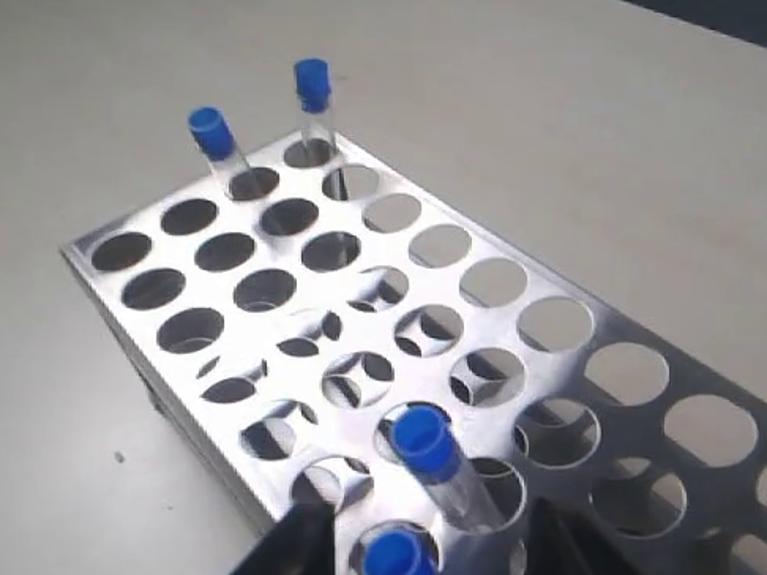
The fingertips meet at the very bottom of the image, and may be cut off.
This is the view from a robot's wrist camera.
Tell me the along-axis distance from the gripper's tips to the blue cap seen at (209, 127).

Approximately 16.2cm

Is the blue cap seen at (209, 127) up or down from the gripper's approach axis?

Up

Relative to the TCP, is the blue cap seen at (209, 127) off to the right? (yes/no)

No

